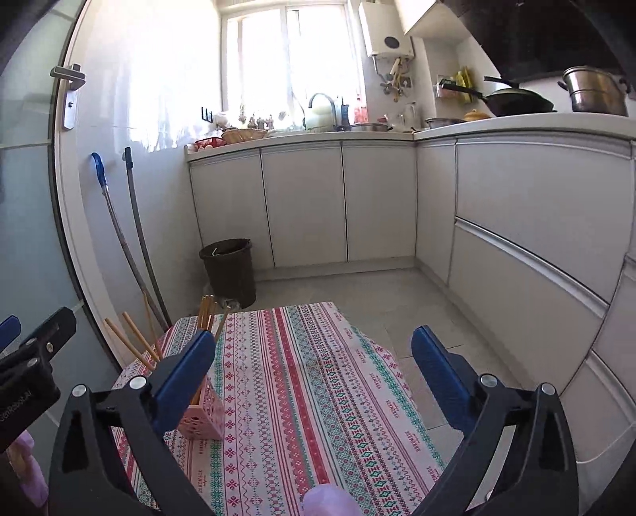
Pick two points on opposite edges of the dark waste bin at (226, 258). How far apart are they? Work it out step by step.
True size ≈ 21.2 cm
Edge pixels: (208, 276), (253, 272)
Size in the image = √((253 - 208)² + (276 - 272)²) = 45 px
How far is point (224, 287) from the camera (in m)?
1.069
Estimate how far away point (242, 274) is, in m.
1.085
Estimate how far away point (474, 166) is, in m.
0.676
